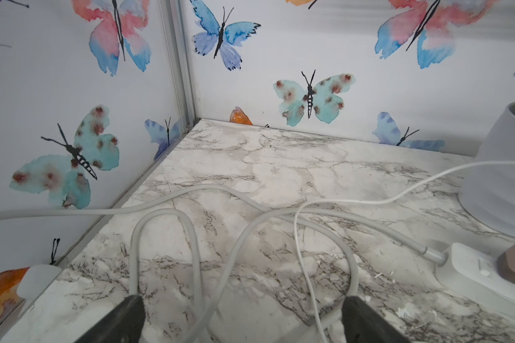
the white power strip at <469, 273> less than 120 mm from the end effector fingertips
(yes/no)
No
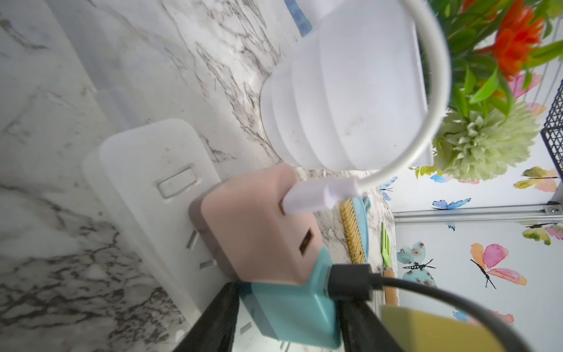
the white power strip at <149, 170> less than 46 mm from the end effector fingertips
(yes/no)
No
